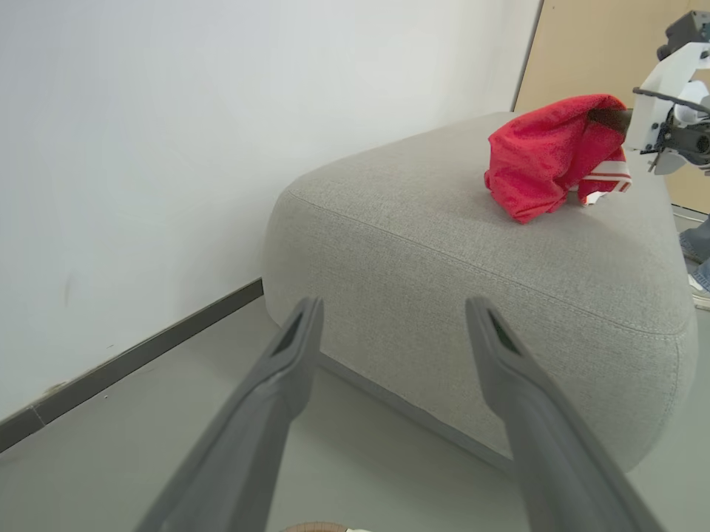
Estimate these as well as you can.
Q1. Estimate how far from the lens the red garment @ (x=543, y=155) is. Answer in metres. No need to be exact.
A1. 0.38

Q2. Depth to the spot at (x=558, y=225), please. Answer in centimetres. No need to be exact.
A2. 40

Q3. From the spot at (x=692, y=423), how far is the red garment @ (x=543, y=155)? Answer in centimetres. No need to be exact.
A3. 64

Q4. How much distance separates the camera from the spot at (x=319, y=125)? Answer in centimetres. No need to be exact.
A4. 80

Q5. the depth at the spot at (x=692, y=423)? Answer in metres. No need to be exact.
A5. 0.58

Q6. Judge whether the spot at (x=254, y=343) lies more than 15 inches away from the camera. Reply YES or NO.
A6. YES

